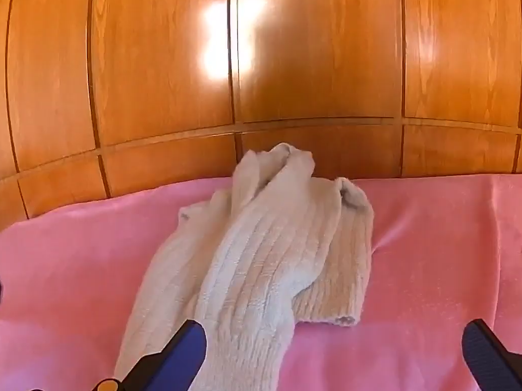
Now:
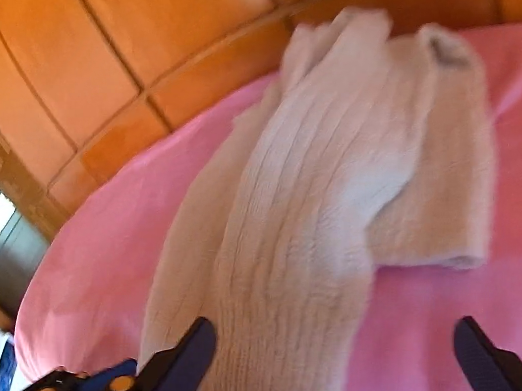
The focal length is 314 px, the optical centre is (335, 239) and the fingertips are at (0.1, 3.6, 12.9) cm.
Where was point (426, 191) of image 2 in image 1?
[326, 286]
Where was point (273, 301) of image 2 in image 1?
[236, 330]
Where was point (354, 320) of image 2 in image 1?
[284, 347]
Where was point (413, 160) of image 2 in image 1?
[320, 268]
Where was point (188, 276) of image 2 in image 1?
[162, 312]
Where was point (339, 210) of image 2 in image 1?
[279, 286]
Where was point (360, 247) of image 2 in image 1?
[289, 309]
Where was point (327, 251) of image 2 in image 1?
[272, 307]
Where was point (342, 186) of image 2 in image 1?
[282, 274]
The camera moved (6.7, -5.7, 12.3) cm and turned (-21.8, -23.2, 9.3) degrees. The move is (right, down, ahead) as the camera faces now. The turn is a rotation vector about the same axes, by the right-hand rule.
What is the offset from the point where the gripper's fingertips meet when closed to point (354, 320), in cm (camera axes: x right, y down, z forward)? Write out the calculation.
Same point in image 1: (284, 347)
Lens distortion: small
Without the rotation = (284, 347) rotated by (21.8, 23.2, -9.3) degrees = (422, 220)
Parallax in y = 220 − 320 = -100 px
Pixels from centre = 220 − 239 = -19 px
Depth = (focal length × move down − pixels from centre × move ahead) ÷ parallax = (314 × (-5.7) − (-19) × 12.3) ÷ (-100) = (-1789.8 − (-233.7)) ÷ (-100) = -1556.1 ÷ (-100) = 15.6 cm
Right of the camera = (x − centre x) × depth ÷ focal length = (354 − 335) × 15.6 ÷ 314 = 0.9 cm
Down from the camera = (y − centre y) × depth ÷ focal length = (320 − 239) × 15.6 ÷ 314 = 4.0 cm
From the fingertips = (right, down, depth) − fingertips = (0.9, 4.0, 15.6) − (0.1, 3.6, 12.9) = (0.8, 0.4, 2.7) cm
Between the fingers? no
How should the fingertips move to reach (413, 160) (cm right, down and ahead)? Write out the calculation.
Same point in image 1: (320, 268)
Lens distortion: too large to triangulate
Depth ≈ 21.9 cm
Right of the camera ≈ 5.7 cm
Down from the camera ≈ -5.8 cm
From the fingertips = (right, down, depth) − fingertips = (5.7, -5.8, 21.9) − (0.1, 3.6, 12.9) = (5.6, -9.4, 9.0) cm
Between the fingers? no
